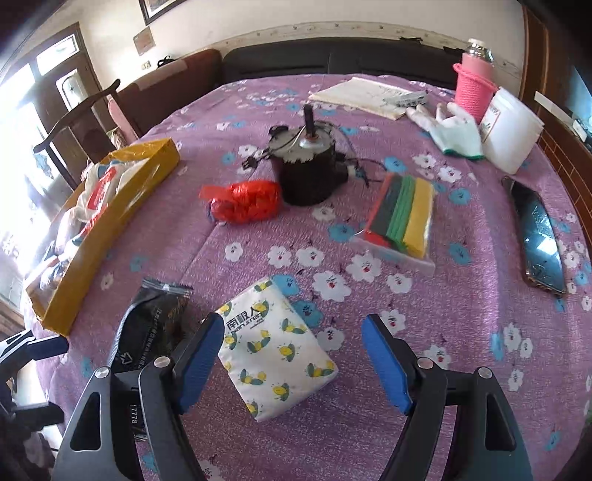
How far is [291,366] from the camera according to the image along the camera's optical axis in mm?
109

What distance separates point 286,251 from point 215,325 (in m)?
0.093

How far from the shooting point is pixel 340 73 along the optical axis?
1.010m

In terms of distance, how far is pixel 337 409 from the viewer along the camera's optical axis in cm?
11.1

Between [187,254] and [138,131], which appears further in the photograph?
[138,131]

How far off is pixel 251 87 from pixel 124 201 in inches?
19.58

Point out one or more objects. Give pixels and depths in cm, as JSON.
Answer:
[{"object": "dark round motor", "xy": [309, 173], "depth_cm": 17.6}, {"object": "purple flowered tablecloth", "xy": [462, 333], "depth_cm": 12.0}]

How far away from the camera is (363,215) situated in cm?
19.0

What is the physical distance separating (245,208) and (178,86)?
5.294 feet

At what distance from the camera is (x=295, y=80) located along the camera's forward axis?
1.556 ft

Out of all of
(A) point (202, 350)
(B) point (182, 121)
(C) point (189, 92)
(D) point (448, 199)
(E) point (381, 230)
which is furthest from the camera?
(C) point (189, 92)

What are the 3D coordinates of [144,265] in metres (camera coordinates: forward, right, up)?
(0.196, -0.150, -0.011)

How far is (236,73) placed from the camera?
120.3cm

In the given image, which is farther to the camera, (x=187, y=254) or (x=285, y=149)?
(x=187, y=254)

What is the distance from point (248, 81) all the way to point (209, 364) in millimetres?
756

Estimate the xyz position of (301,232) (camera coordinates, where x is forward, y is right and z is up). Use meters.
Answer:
(0.188, 0.008, 0.019)

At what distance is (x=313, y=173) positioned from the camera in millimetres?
177

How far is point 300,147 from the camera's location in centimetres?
17.1
